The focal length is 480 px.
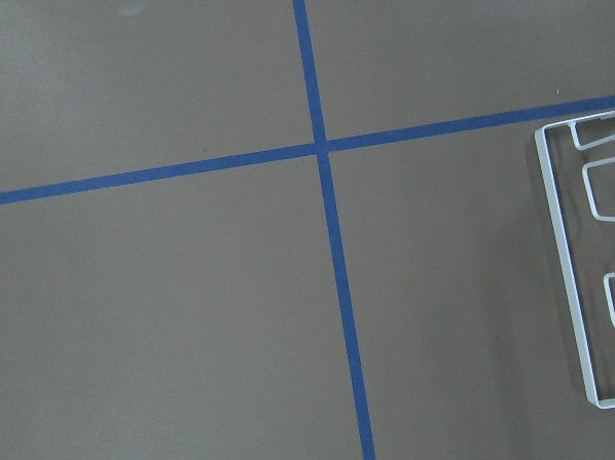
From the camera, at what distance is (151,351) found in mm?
400

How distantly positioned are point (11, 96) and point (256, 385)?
326mm

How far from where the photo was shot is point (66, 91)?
1.338 ft

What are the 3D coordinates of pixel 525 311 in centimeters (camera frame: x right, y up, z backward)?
(17.7, -6.6, -39.0)

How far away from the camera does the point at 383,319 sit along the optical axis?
39.4 centimetres

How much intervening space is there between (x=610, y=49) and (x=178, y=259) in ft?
1.304

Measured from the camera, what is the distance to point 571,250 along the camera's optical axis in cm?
38.9

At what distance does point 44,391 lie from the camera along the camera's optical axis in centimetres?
40.3

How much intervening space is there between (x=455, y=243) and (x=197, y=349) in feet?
0.757

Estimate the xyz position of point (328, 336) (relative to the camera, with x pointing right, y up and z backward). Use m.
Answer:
(0.017, -0.088, -0.395)

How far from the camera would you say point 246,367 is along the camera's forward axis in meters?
0.397

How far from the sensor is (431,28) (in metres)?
0.398

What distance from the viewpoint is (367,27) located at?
400 millimetres

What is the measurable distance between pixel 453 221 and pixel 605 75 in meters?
0.173

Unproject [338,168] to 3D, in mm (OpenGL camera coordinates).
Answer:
(26, 51, -398)

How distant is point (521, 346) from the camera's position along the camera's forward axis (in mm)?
389

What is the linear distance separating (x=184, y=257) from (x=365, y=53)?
228 mm

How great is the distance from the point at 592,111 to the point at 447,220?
0.149 meters
